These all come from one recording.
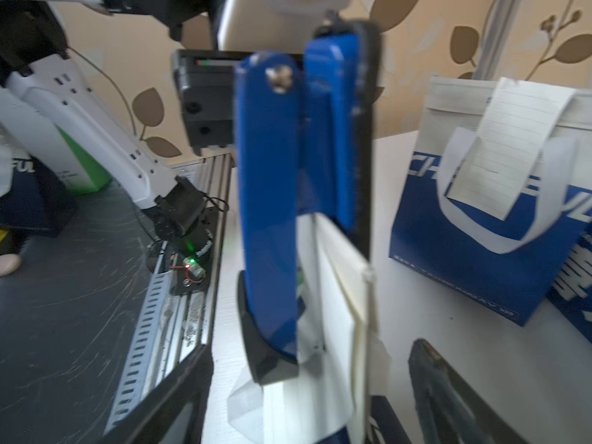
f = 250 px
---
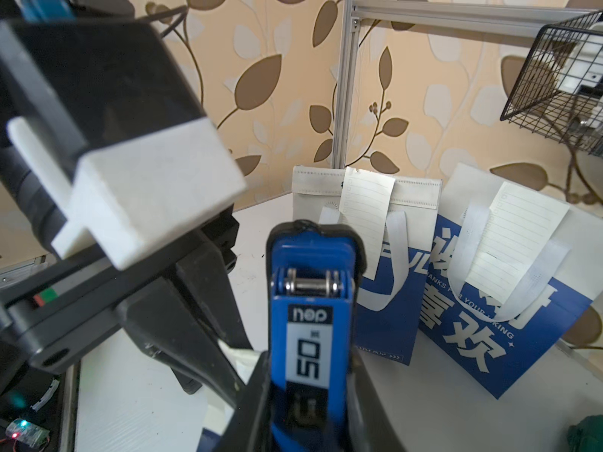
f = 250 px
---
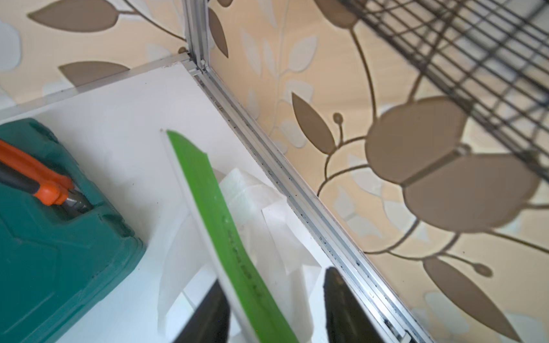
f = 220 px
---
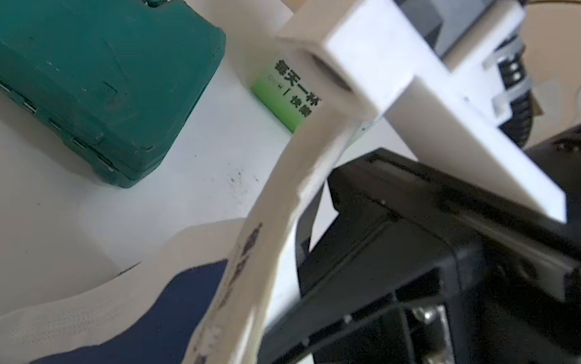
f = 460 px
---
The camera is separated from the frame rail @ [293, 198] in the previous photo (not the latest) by 42.0 cm.
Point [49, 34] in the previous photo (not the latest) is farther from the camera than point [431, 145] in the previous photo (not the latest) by 11.1 cm.
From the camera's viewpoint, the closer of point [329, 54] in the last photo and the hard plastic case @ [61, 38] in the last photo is point [329, 54] in the last photo.
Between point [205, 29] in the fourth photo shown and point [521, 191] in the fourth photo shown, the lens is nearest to point [521, 191] in the fourth photo shown.
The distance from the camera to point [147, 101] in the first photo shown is 64.8 cm.
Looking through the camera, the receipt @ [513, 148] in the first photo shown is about 27.7 cm away.
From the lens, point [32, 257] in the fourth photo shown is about 31.0 cm away.
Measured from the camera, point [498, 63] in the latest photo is 16.0 cm away.
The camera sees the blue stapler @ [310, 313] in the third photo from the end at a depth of 6.3 cm.
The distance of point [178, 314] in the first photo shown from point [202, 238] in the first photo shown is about 13.4 cm.
